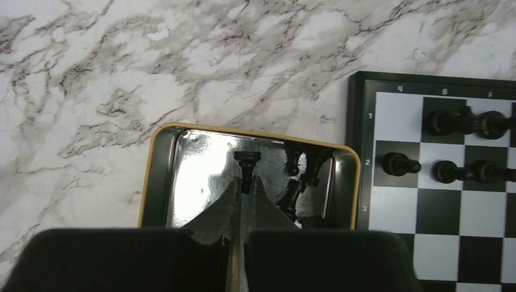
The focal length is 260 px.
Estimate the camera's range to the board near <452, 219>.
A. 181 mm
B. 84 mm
A
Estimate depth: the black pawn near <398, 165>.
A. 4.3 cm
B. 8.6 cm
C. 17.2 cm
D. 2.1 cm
C
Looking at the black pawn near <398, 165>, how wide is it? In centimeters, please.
1.4 cm
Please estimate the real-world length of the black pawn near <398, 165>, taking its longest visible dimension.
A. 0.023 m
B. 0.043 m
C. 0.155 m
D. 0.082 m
A
